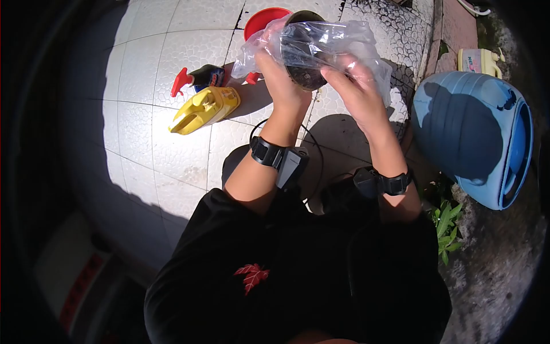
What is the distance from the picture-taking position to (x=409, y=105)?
1.891ft

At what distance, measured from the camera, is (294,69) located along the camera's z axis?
0.587 ft

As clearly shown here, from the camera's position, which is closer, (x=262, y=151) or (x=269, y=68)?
(x=269, y=68)

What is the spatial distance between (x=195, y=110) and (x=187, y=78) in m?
0.114

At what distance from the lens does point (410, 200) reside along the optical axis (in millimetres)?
250

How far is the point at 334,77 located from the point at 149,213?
4.601 ft

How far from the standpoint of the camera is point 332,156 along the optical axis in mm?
727

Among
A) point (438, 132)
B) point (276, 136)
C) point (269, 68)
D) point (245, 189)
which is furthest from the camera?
point (438, 132)

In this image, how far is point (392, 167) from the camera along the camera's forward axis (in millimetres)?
235

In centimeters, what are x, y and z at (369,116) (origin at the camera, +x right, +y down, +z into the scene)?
(10.7, -7.4, 19.2)

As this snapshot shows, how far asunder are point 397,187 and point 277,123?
0.714ft

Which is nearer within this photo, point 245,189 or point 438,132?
point 245,189

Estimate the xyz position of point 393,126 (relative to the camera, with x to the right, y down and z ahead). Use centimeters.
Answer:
(47.3, -21.4, 62.8)

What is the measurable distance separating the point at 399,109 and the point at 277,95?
0.657m

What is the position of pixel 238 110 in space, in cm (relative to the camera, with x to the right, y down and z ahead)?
(-18.0, -26.1, 65.4)

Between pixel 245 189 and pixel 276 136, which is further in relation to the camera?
pixel 245 189

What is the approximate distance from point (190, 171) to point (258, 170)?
0.699 metres

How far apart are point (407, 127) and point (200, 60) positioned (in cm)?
94.5

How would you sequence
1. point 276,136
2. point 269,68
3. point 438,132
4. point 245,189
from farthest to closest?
1. point 438,132
2. point 245,189
3. point 276,136
4. point 269,68

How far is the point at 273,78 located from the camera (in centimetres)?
19.4

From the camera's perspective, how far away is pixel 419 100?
0.427m

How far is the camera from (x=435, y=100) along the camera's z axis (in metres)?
0.344

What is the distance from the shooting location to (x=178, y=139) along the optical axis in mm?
768
